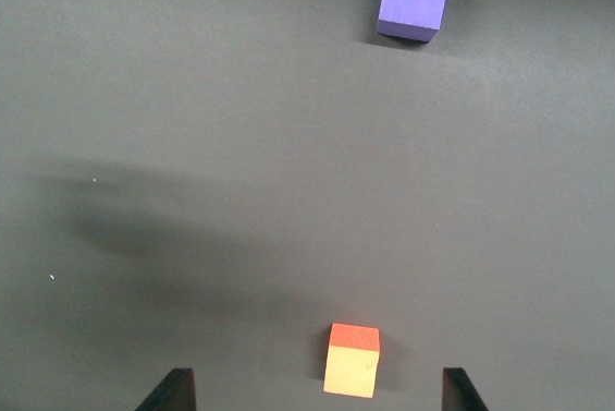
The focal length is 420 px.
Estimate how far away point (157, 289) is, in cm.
55.2
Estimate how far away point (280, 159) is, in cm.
50.5
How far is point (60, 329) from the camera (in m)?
0.57
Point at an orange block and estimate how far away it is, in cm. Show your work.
Position in the image: (353, 361)
Edge pixels: (348, 395), (357, 326)
Apparent span = √((357 − 348)² + (395 − 326)²) = 70 px
Real span ≈ 8.2 cm
Depth = focal length × real span / apparent span = 420 × 8.2 / 70 = 49.2 cm
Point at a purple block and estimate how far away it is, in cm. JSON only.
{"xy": [414, 1], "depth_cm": 40.4}
